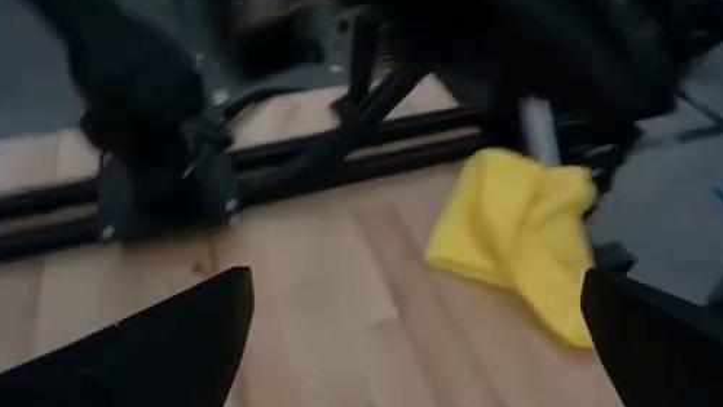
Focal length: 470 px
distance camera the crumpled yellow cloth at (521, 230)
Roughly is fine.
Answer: The crumpled yellow cloth at (521, 230) sits about 40 centimetres away.
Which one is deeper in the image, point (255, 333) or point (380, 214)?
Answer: Probably point (380, 214).
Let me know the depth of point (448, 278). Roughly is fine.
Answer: It's roughly 42 centimetres from the lens.
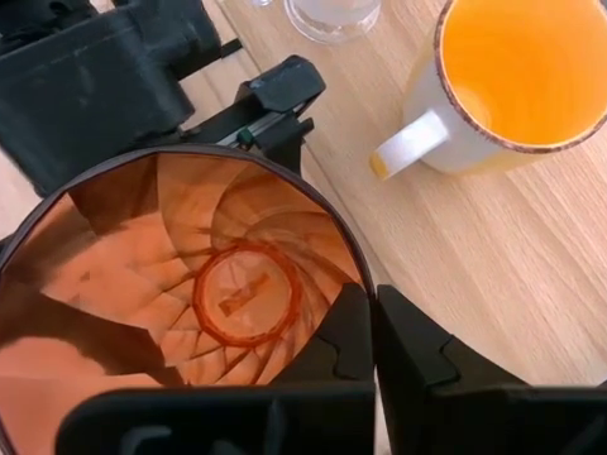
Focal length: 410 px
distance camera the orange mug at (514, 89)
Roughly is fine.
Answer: The orange mug at (514, 89) sits about 21 centimetres away.
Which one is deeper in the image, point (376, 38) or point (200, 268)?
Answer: Probably point (376, 38).
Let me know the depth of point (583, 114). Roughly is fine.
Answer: It's roughly 17 centimetres from the lens.
